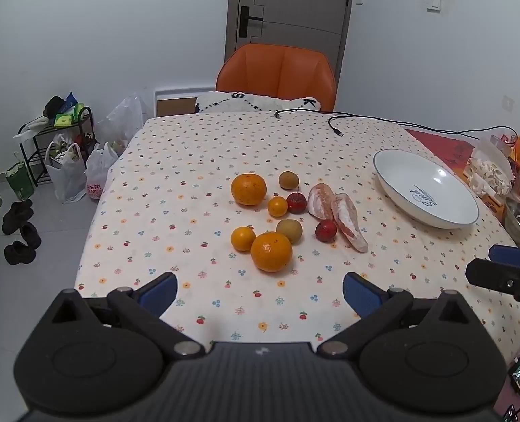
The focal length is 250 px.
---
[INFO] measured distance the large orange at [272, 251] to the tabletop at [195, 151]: 26.4 cm
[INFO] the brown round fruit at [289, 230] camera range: 26.0 cm
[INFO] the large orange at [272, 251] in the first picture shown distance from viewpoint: 22.5 cm
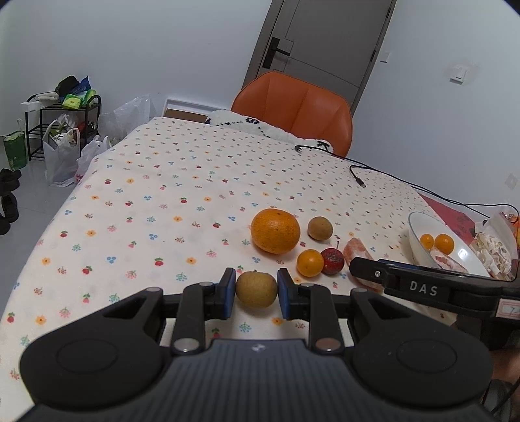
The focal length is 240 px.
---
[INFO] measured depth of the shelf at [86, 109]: 116.2 cm
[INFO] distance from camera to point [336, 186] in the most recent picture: 41.3 cm
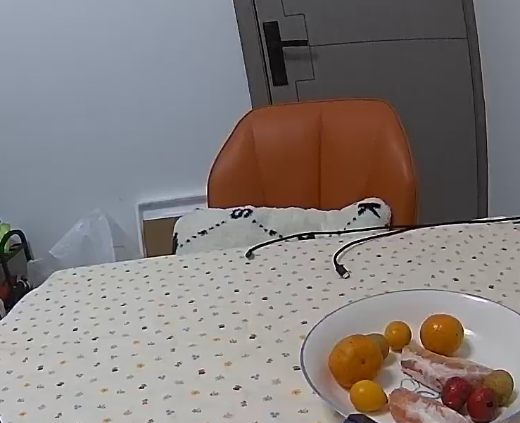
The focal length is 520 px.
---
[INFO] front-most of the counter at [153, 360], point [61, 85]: the counter at [153, 360]
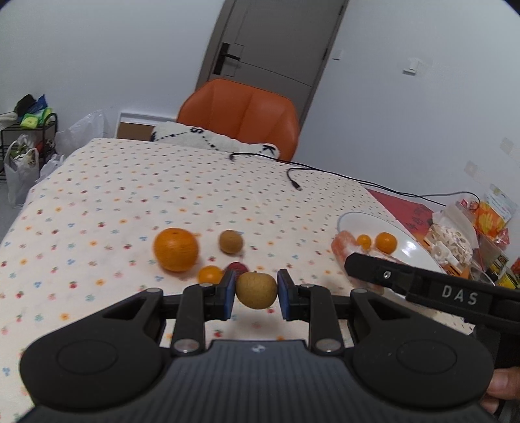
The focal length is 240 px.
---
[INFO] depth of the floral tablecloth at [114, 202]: 26.5 cm
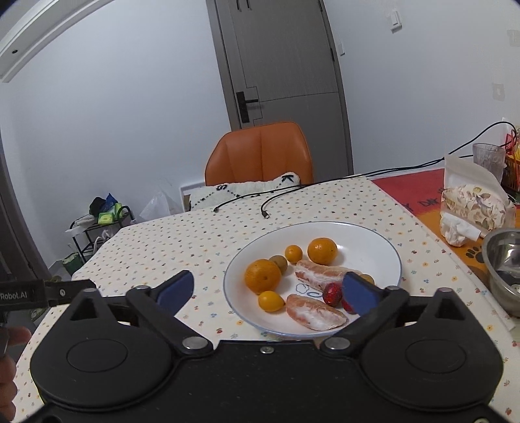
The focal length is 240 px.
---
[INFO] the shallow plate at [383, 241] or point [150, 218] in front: the shallow plate at [383, 241]
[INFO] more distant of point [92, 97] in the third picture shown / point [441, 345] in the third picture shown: point [92, 97] in the third picture shown
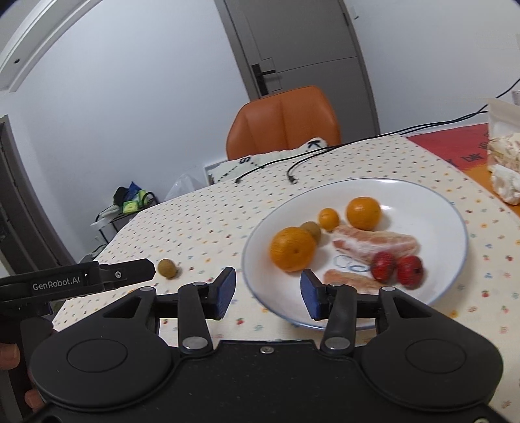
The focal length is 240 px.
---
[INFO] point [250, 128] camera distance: 96.4 cm
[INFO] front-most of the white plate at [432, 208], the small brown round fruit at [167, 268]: the white plate
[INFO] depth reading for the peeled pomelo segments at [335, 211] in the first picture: 28.2 cm
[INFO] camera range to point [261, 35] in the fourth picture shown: 134.0 cm
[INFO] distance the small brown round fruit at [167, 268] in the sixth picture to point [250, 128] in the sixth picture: 79.9 cm
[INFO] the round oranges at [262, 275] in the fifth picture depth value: 27.3 cm
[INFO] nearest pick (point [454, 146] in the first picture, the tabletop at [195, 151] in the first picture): the tabletop at [195, 151] in the first picture
